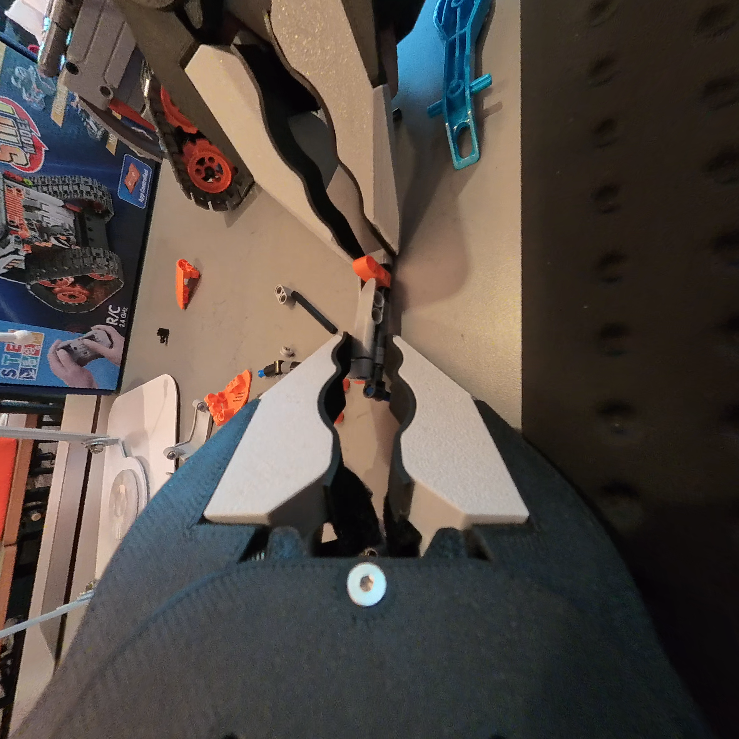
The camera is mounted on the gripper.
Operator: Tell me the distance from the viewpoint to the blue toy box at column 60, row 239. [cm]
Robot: 31.7 centimetres.
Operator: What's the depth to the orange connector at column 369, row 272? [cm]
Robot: 14.3 centimetres.
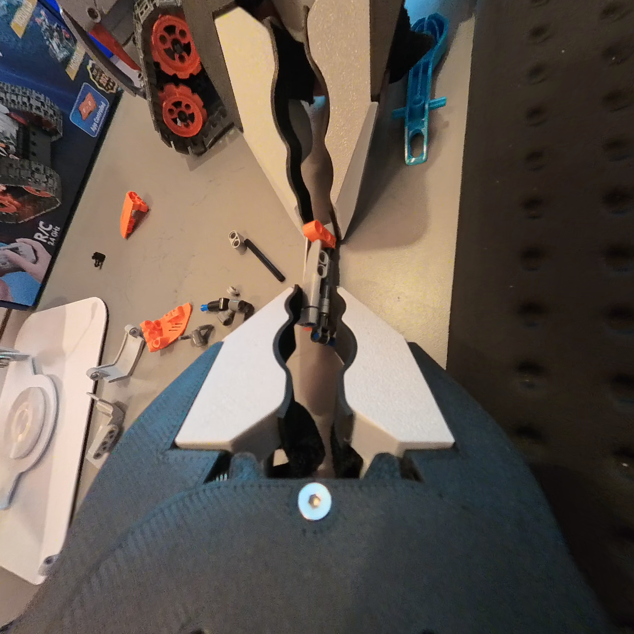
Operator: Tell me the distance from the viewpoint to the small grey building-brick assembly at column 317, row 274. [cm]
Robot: 13.8 centimetres.
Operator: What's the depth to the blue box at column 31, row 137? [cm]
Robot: 28.6 centimetres.
